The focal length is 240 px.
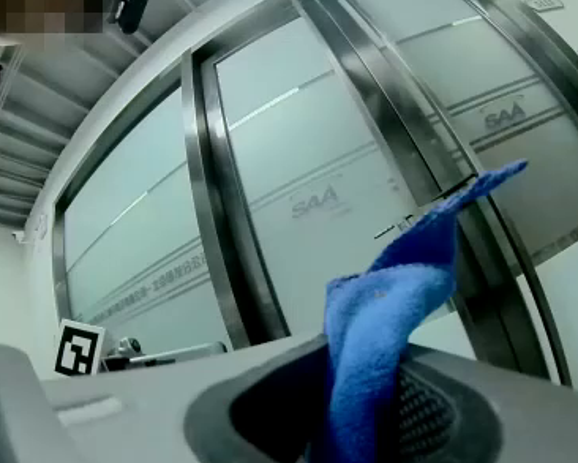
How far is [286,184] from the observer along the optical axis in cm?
94.7

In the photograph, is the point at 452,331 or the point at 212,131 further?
the point at 212,131

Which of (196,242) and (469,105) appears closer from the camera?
(469,105)

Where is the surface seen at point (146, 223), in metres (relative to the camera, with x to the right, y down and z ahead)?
(-0.822, -0.039, 1.344)

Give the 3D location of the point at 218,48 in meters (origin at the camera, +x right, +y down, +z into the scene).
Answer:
(-0.495, -1.113, 1.289)

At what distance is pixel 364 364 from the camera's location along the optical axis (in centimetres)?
8.1

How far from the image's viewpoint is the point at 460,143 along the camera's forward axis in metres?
0.586

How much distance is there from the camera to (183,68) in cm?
128.5

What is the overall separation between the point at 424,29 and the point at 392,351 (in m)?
1.329

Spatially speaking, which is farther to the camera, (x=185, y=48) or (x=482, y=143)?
(x=185, y=48)

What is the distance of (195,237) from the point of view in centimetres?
113.7

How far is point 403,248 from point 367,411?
0.072 metres

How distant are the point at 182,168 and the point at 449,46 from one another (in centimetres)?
142.8

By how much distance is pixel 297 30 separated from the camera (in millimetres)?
1061

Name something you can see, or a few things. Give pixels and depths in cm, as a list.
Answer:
- blue cloth (371, 362): 8.0 cm

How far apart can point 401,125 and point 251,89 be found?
77.5 centimetres

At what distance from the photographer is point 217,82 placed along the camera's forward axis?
1232 mm

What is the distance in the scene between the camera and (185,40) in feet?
4.709
